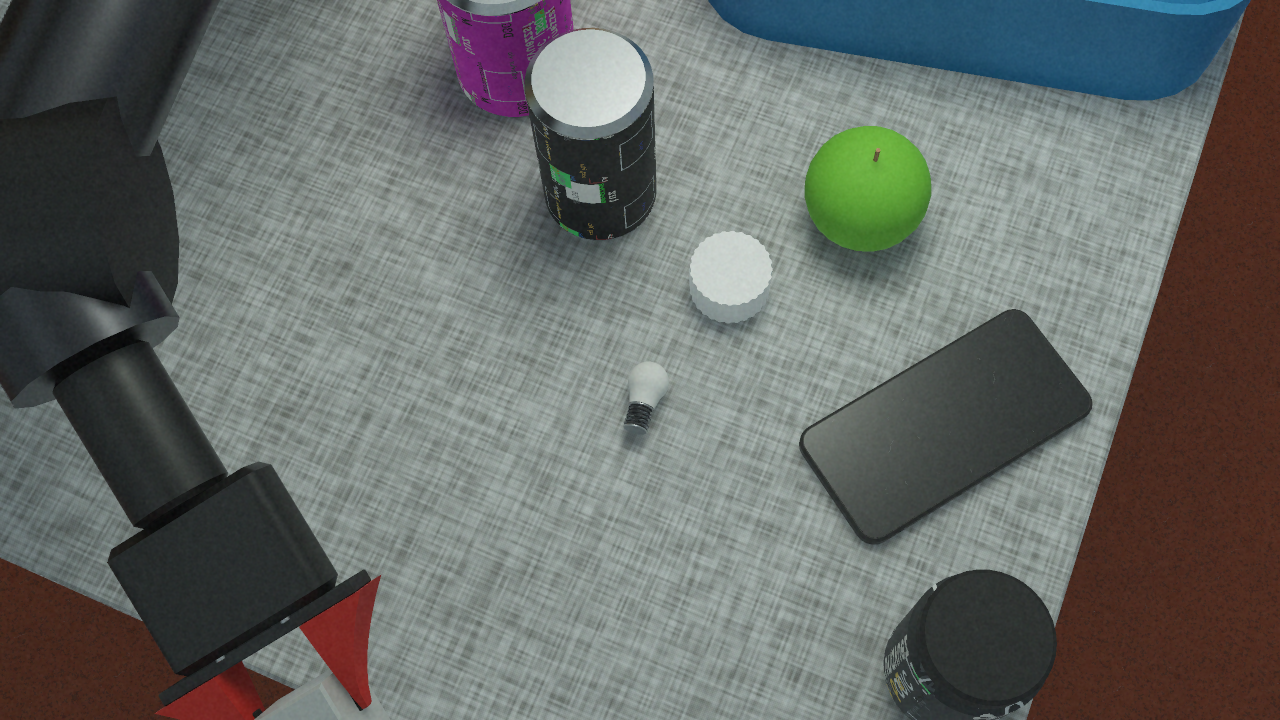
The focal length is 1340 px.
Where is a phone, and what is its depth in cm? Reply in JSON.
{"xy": [944, 425], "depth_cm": 72.6}
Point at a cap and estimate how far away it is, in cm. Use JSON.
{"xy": [730, 276], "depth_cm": 74.4}
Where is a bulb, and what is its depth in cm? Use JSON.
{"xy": [644, 395], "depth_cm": 72.6}
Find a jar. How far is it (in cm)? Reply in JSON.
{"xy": [970, 649], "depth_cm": 59.1}
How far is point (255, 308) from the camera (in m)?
0.77
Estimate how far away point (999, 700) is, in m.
0.58
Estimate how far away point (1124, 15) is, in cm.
73.8
